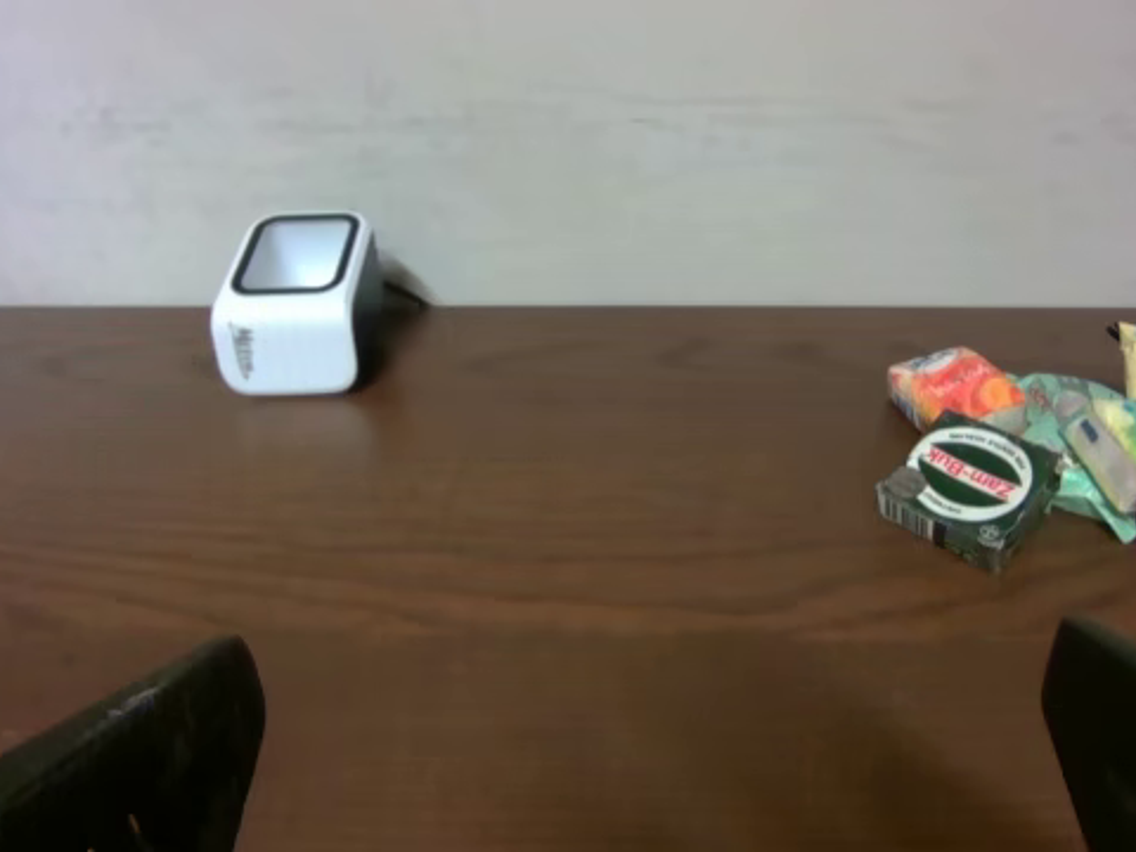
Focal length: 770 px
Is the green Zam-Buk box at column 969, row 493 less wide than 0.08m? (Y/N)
Y
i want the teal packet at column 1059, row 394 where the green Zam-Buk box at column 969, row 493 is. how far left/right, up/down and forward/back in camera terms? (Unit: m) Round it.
0.08m to the left / 0.05m down / 0.07m back
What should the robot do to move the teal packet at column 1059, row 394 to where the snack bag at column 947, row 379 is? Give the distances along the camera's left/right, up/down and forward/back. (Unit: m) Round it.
0.06m to the left / 0.01m up / 0.01m forward
